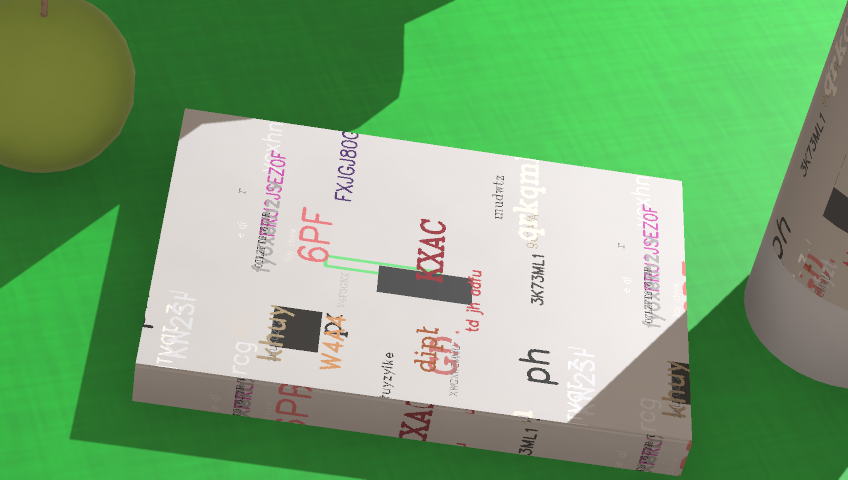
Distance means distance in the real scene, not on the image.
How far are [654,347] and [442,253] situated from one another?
87mm

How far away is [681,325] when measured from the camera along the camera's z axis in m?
0.853

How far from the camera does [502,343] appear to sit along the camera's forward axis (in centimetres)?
83.4

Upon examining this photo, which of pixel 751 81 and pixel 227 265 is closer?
pixel 227 265

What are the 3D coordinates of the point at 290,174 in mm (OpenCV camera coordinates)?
(-51, -25, 880)

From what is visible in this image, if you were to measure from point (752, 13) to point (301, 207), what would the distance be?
0.265m

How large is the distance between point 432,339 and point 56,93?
16.6 centimetres

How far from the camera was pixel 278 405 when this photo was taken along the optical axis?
2.662ft

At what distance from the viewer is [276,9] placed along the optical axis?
97.8 centimetres

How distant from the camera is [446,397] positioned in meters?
0.811

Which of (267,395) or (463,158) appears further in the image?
(463,158)

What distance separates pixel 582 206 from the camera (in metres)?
0.891

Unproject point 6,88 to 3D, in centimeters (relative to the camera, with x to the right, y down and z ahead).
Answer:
(-15.3, -5.6, 84.1)

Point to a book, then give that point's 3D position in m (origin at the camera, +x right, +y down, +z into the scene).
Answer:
(421,294), at (-0.001, 0.020, 0.845)

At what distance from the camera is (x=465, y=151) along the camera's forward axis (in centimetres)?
90.4

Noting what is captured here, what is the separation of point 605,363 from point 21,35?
0.809 feet

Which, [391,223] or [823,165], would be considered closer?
[823,165]

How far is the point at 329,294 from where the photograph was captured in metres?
0.838
